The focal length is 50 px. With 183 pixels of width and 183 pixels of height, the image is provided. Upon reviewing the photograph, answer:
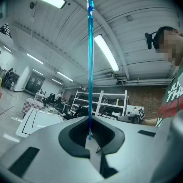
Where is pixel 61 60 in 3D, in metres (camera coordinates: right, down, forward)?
(-1.582, -1.665, 2.448)

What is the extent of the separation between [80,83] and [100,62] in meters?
3.074

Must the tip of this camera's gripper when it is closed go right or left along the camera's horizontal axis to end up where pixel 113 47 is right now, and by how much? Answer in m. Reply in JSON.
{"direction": "right", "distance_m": 0.688}

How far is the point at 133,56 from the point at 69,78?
366.7 cm

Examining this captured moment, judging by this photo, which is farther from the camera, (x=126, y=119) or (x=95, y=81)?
(x=95, y=81)

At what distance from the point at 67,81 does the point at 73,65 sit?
119.55 inches

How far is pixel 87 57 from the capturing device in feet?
6.465

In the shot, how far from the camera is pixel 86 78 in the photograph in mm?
3664

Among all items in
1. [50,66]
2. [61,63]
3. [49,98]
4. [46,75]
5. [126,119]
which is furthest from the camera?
[46,75]

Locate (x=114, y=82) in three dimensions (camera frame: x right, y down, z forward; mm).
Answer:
(1110, -459, 2524)

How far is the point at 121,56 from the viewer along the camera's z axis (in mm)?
1349

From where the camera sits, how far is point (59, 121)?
31.07 inches

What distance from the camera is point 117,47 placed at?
1126 millimetres

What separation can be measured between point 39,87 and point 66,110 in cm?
406.6

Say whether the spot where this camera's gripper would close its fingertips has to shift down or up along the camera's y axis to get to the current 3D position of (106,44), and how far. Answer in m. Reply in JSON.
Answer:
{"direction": "up", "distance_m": 1.148}

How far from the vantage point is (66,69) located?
320.5 centimetres

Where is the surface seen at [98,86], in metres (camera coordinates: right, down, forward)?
(0.450, -0.356, 3.446)

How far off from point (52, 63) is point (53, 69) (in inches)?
20.36

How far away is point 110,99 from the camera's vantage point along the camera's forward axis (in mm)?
2685

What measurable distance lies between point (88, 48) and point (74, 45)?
1.690 feet

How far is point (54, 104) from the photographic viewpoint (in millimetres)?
4697

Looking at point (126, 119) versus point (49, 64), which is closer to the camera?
point (126, 119)

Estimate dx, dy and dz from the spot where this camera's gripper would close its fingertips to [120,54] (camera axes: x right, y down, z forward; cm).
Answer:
(86.2, -113.4, 118.0)

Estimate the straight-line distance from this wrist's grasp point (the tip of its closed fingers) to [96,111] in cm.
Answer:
223.0

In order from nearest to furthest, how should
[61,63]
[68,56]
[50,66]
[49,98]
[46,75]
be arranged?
[68,56], [61,63], [50,66], [49,98], [46,75]

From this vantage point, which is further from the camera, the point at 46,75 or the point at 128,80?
the point at 46,75

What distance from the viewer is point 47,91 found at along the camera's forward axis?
4.869 metres
